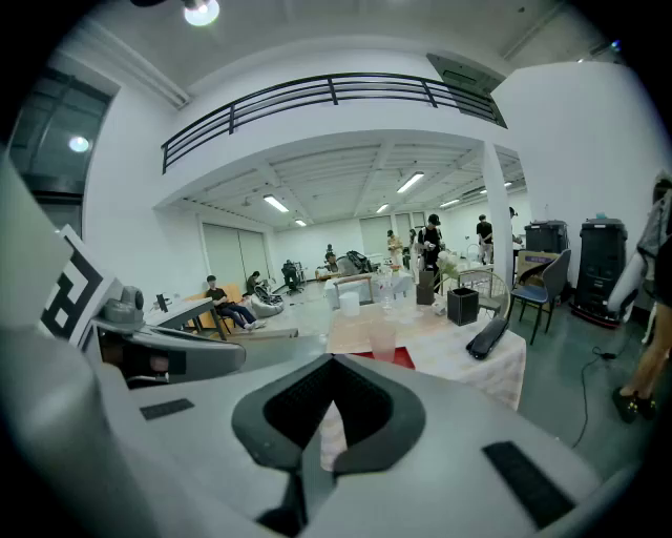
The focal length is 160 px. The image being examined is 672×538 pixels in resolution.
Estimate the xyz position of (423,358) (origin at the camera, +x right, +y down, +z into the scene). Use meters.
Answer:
(0.245, 0.239, 0.383)

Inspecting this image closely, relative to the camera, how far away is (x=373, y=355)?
0.439 metres

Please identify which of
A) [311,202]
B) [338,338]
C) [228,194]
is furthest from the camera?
[311,202]

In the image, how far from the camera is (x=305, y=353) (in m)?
1.643

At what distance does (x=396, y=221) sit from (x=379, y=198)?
1.040m

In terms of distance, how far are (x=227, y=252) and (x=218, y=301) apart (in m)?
1.515

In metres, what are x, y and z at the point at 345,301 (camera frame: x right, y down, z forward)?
(0.046, 0.135, 0.780)

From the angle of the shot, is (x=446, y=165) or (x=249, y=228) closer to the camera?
(x=446, y=165)

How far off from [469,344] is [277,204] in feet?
11.614

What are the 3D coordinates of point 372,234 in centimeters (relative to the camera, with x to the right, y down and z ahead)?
(117.0, -128.8, 505.8)

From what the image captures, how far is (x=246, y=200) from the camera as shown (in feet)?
8.602

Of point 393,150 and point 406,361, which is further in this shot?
point 393,150

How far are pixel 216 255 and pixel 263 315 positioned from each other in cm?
179.6

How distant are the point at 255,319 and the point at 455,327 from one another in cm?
337.5

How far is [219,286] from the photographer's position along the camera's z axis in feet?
10.410

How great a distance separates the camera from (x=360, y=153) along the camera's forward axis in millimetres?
2332

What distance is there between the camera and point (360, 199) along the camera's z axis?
4296 mm

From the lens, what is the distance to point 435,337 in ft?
1.515

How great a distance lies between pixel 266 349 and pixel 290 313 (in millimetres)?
1696

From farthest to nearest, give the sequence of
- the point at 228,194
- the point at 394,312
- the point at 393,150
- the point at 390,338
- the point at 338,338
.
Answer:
the point at 228,194
the point at 393,150
the point at 394,312
the point at 338,338
the point at 390,338

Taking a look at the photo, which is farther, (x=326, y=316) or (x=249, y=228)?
(x=249, y=228)

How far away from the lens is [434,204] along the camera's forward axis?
4.701 metres

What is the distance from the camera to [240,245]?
13.639 feet
